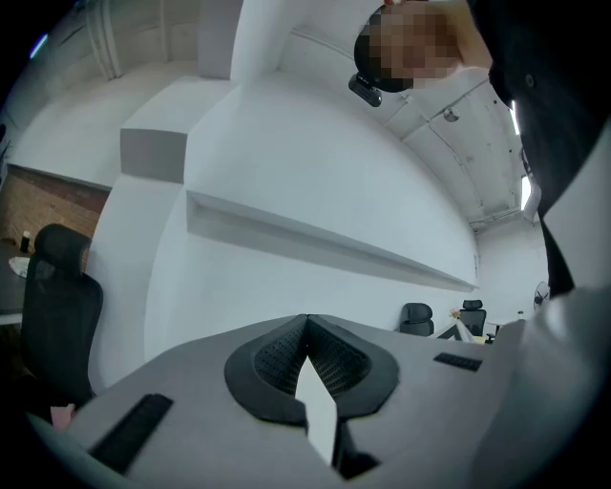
From the viewpoint of this photo, the point at (302,165) is 0.74 m away.
Seen from the camera, of the point at (225,208) and the point at (339,313) the further one is the point at (339,313).
The point at (230,247) sits 0.67 m from the camera.
When the point at (370,156) and the point at (242,128) are compared by camera distance, the farther is the point at (370,156).
From where the picture was taken, the point at (221,170) is about 0.56 m away.
The distance separating the point at (230,247) and the point at (302,165) is roughly 0.58 m.
